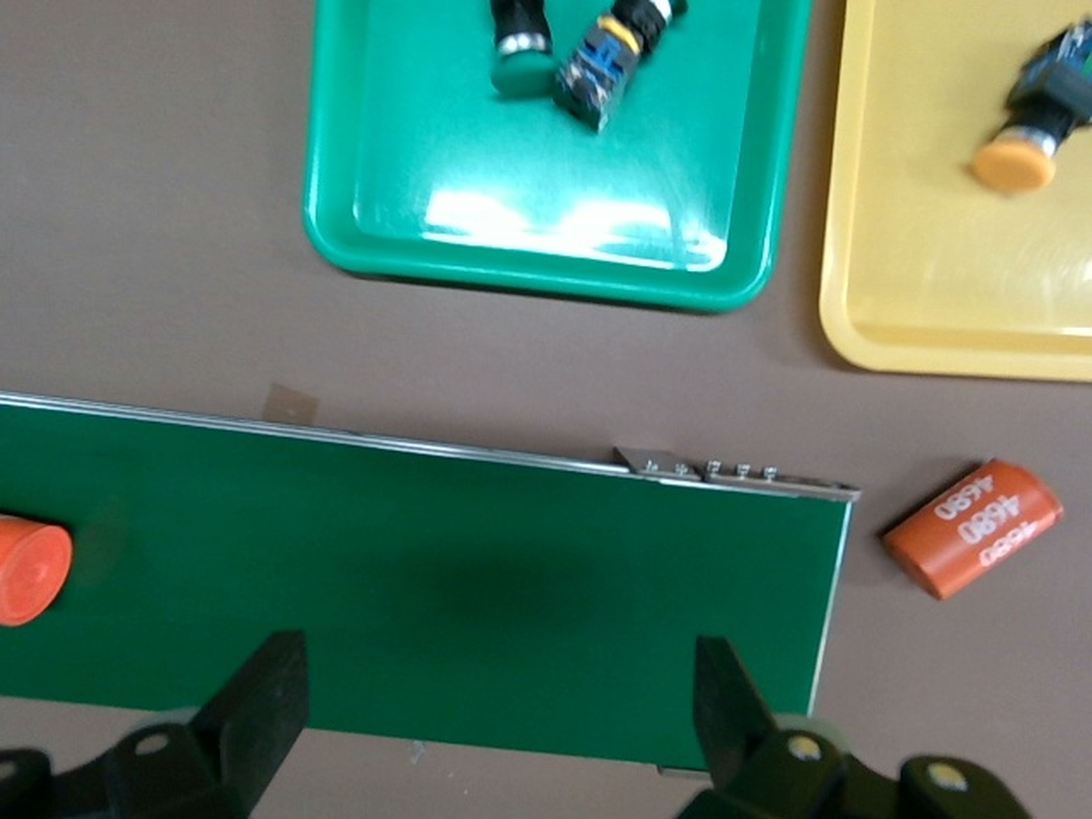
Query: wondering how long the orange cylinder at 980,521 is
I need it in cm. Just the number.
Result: 8.6
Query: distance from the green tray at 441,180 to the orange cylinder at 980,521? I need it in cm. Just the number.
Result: 35.3
